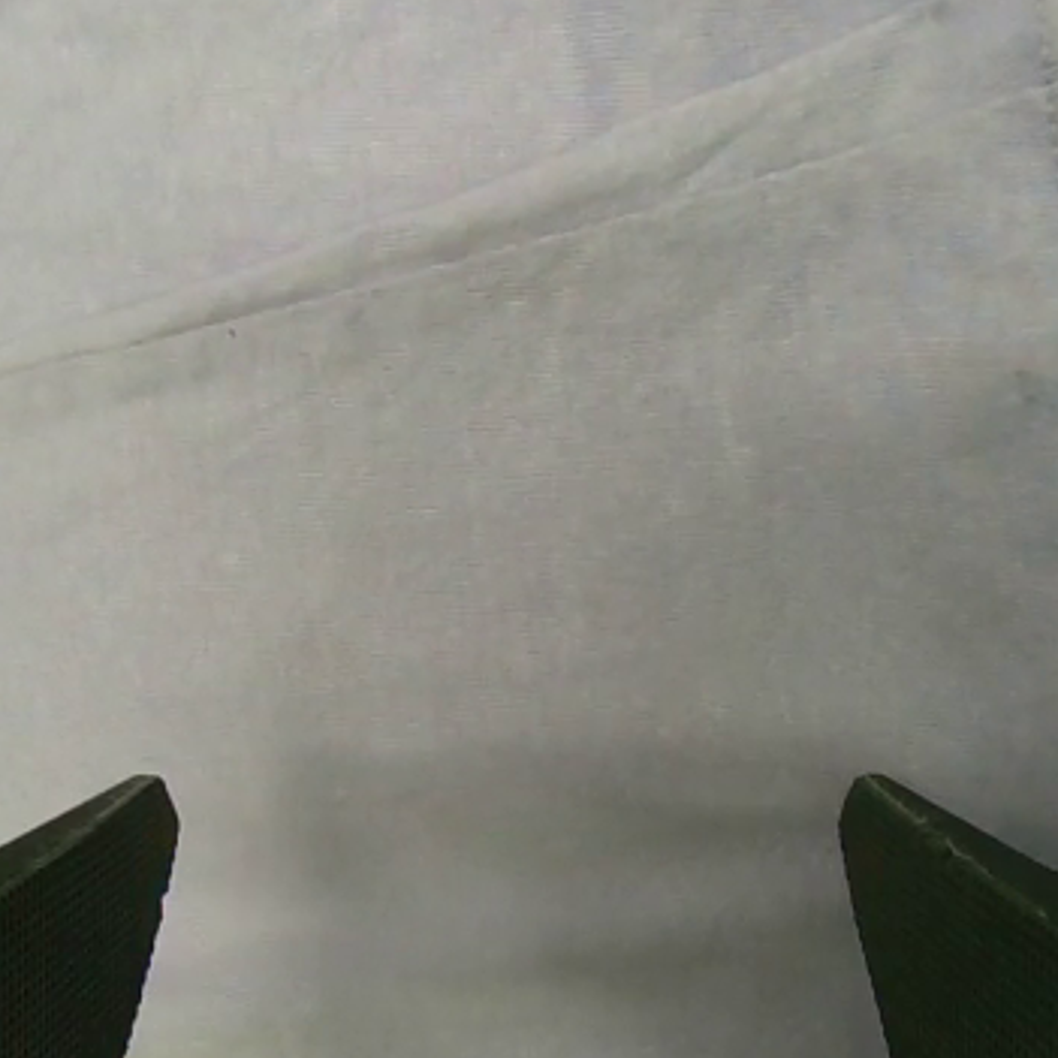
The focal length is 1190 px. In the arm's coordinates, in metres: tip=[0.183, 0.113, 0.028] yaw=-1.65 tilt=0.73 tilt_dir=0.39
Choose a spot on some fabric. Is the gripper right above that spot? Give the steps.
Fabric: pixel (848, 381)
Spot straight below the gripper: (560, 757)
Gap right in the image ≈ 0.036 m
Gap up in the image ≈ 0.052 m
Image right, in the arm's axes = (cos(yaw), sin(yaw)) = (cos(-1.65), sin(-1.65)) = (-0.079, -0.997)
Image up, in the arm's axes = (-sin(yaw), cos(yaw)) = (0.997, -0.079)
Move = gap right × image right + gap up × image up = 0.036 × (-0.079, -0.997) + 0.052 × (0.997, -0.079) = (0.049, -0.040) m
Goal = tip + move = (0.183, 0.113) + (0.049, -0.040) = (0.232, 0.073) m
Length of the move = √(0.049² + (-0.040)²) = 0.063 m
Lined up (within 0.02 m)? 0.063 ≥ 0.02, so no
